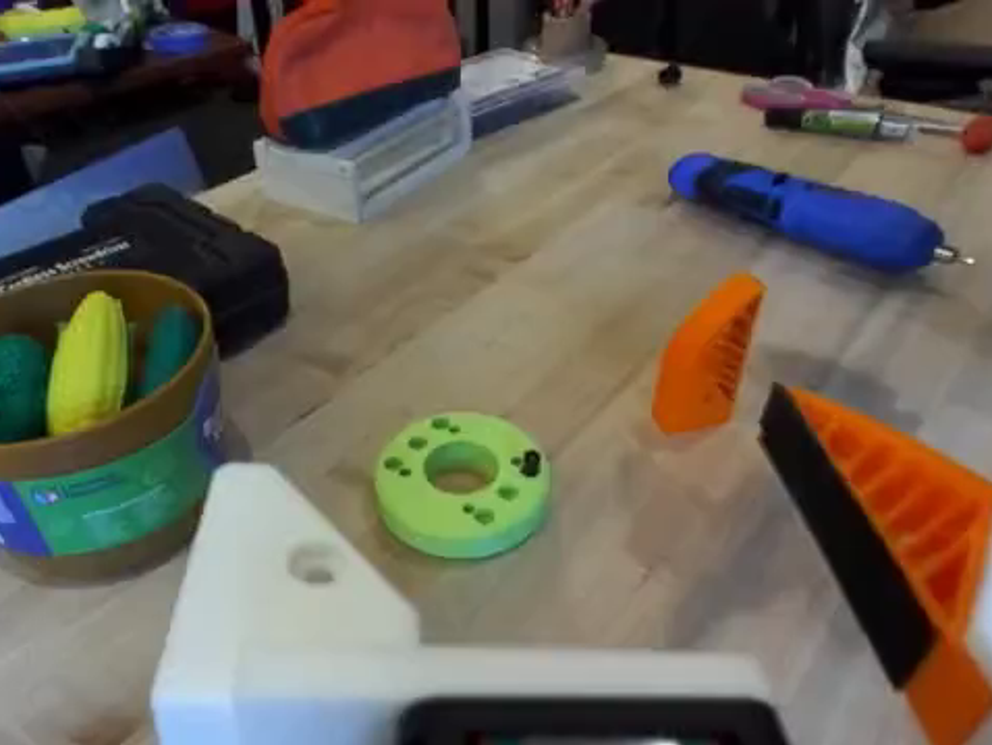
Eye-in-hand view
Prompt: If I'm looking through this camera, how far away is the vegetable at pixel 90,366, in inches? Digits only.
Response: 13

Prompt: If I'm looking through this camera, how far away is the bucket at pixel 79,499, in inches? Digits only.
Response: 13

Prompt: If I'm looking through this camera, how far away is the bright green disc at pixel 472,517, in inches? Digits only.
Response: 14

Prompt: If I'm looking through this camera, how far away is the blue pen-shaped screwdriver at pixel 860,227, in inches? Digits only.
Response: 21

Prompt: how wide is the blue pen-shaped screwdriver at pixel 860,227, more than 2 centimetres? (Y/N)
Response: Y

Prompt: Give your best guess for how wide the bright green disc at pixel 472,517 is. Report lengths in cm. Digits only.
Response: 8

